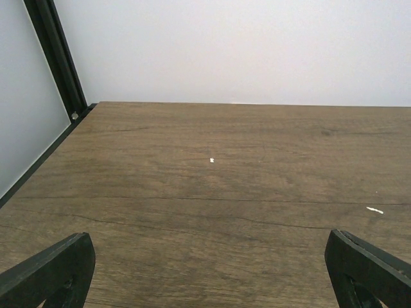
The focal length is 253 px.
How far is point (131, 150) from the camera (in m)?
0.336
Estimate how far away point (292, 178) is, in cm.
29.0
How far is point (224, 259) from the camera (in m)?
0.210
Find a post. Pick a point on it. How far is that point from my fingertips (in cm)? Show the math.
Where the fingertips would meet: pixel (209, 247), depth ≈ 9.5 cm
Post: pixel (55, 57), depth ≈ 41.2 cm
Forward = object depth - fingertip depth = 41.2 - 9.5 = 31.7 cm
Right of the fingertips ≈ -25.4 cm
Down from the fingertips ≈ -19.7 cm
Distance = √(forward² + right² + down²) = √(31.7² + (-25.4)² + (-19.7)²) = 45.1 cm
